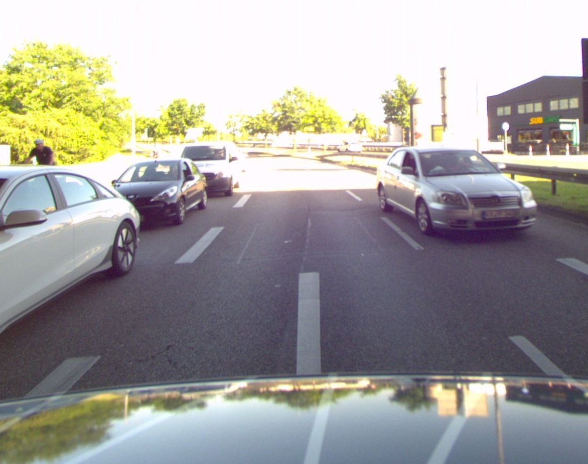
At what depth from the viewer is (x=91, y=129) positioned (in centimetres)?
4742

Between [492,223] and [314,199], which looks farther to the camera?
[314,199]

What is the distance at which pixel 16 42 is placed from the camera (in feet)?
177

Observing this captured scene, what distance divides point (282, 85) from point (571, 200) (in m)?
52.9

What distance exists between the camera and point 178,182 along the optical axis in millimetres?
11065

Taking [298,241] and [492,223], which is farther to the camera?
[298,241]

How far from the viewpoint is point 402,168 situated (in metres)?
9.24

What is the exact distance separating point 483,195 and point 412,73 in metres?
49.0

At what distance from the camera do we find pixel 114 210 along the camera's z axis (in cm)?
648

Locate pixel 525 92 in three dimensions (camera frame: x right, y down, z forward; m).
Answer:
(26.32, -15.54, 47.71)

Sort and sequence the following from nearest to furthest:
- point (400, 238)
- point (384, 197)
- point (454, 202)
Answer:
1. point (454, 202)
2. point (400, 238)
3. point (384, 197)

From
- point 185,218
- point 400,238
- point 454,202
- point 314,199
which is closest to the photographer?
point 454,202

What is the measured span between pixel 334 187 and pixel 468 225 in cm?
1048

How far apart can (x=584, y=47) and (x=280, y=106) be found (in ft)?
167

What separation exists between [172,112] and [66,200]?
56.4 meters

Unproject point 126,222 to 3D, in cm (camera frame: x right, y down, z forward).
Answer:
(-218, -17, 635)

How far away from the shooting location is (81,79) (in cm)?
5155

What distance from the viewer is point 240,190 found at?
1849 cm

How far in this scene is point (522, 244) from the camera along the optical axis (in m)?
7.05

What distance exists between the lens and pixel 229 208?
42.9 feet

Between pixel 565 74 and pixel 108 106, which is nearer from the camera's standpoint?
pixel 565 74

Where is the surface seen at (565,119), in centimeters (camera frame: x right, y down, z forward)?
(2460, -992, 3797)

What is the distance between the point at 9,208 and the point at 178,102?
181 feet
